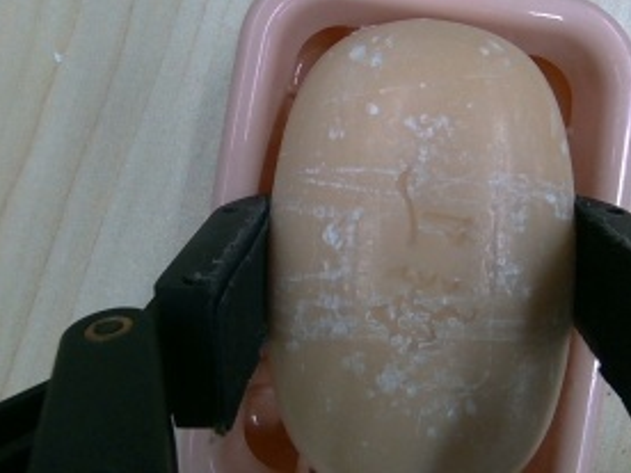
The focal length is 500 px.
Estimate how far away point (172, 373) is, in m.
0.068
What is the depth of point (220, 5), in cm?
13.3
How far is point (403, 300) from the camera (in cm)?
7.6
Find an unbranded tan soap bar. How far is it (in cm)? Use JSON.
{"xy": [421, 261], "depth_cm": 7.6}
